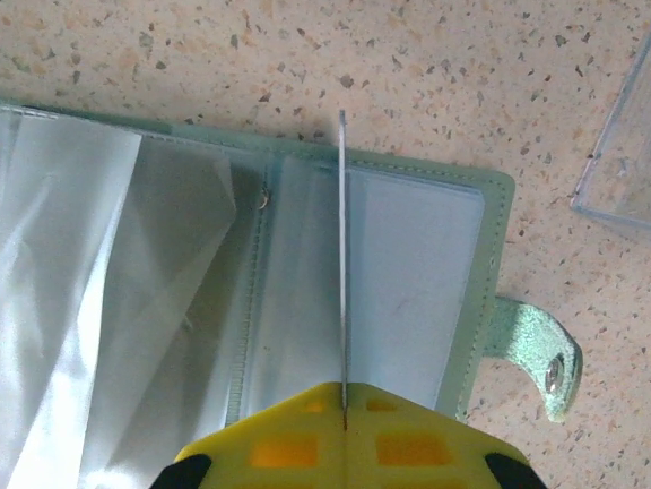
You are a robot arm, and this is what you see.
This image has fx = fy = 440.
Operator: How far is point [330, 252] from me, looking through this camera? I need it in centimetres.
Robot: 12.9 cm.
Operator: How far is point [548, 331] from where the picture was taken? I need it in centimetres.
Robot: 14.0 cm.
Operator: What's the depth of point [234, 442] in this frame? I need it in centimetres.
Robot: 6.8 cm.
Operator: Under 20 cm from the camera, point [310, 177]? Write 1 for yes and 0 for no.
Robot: 1
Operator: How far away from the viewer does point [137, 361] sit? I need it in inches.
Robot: 4.4 in.
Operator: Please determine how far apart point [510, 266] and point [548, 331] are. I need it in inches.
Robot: 0.9 in.
